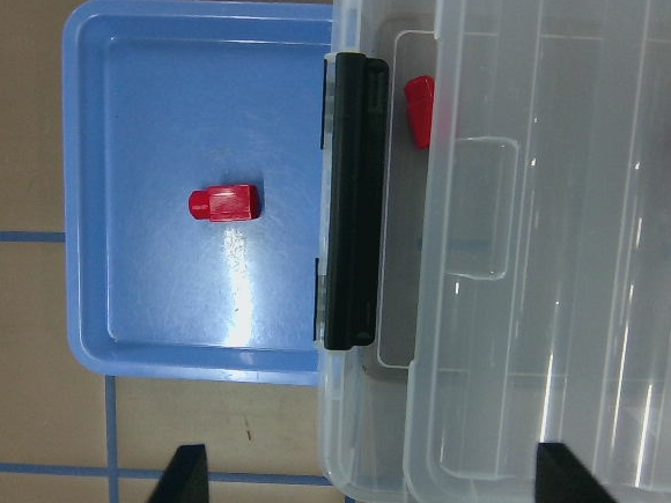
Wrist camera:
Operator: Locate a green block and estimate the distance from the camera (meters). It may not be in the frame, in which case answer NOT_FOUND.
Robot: NOT_FOUND
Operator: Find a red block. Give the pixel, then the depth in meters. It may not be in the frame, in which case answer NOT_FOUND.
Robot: (225, 202), 0.470 m
